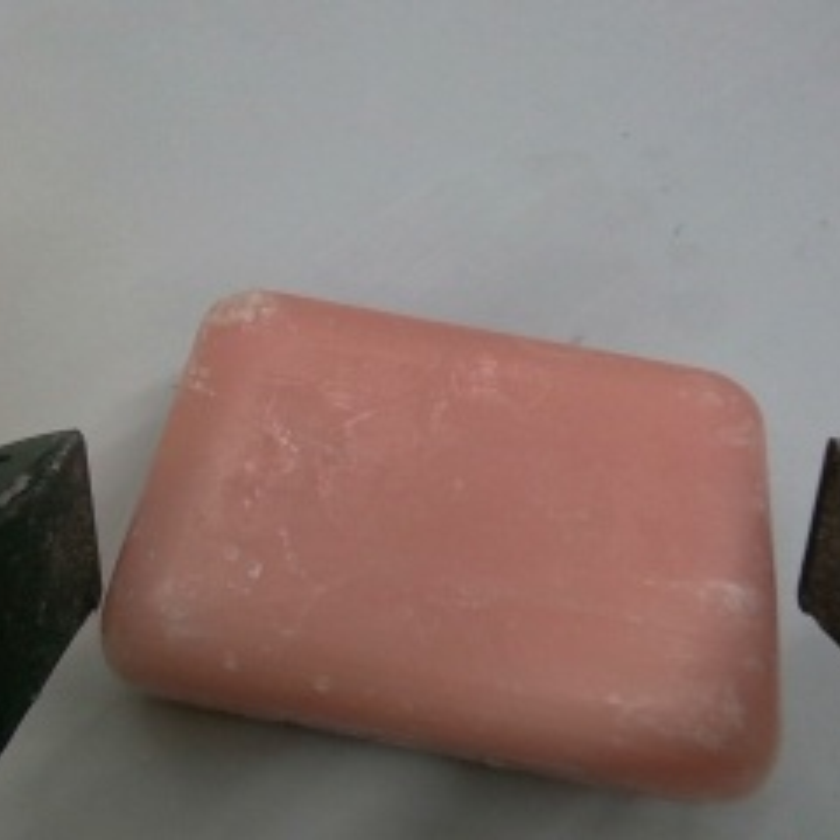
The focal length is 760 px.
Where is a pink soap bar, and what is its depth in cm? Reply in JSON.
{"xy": [446, 561], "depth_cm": 8.5}
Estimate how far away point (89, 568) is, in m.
0.087
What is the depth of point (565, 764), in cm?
8.2
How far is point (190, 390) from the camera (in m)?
0.095
